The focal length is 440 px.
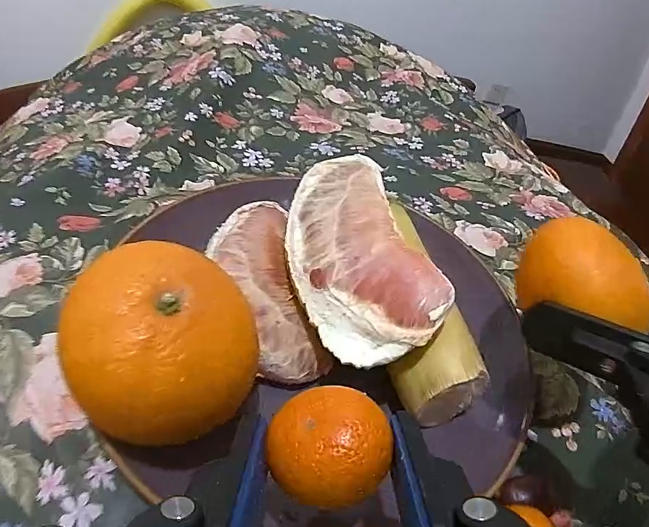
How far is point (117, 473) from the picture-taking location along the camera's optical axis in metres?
0.130

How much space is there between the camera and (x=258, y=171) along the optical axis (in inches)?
13.27

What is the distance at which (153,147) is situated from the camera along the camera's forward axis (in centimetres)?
32.8

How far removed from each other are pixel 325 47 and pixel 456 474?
52.6cm

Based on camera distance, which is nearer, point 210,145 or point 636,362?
point 636,362

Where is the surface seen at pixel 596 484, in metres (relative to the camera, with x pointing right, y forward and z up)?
(0.122, 0.151, -0.095)

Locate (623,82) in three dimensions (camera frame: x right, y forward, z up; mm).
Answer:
(1433, 1667, 931)

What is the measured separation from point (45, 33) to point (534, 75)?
5.914 feet

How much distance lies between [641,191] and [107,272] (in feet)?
7.575

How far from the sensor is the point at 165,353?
0.370ft

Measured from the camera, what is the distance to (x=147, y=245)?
5.21 inches

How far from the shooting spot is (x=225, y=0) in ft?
3.797

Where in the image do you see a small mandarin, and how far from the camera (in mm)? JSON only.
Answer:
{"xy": [328, 446], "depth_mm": 98}

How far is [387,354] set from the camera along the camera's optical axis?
0.151 m

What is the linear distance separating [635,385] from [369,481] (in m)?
0.076

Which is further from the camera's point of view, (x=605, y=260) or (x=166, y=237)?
(x=166, y=237)

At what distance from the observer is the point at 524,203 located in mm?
321
